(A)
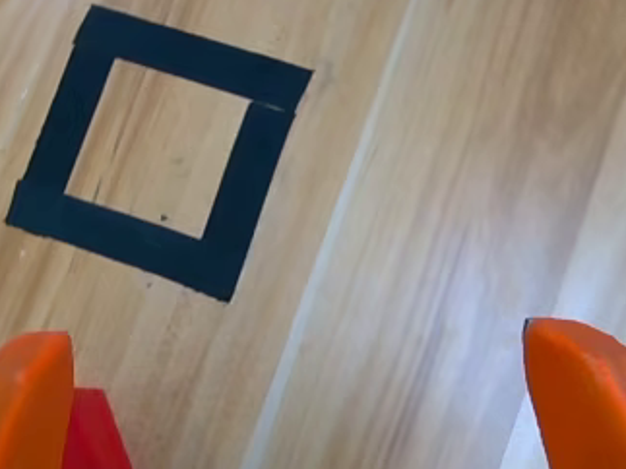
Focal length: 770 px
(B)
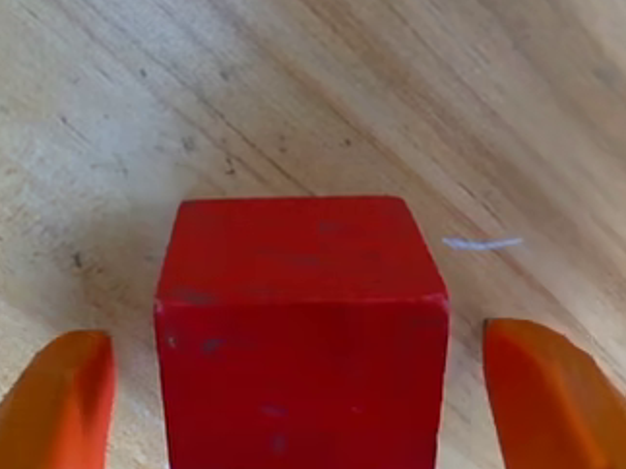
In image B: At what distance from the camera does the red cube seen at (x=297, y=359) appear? 4.0 in
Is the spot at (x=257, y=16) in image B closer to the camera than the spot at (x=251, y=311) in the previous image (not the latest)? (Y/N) Y
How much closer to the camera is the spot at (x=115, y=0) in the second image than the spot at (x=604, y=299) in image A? 6.8 in
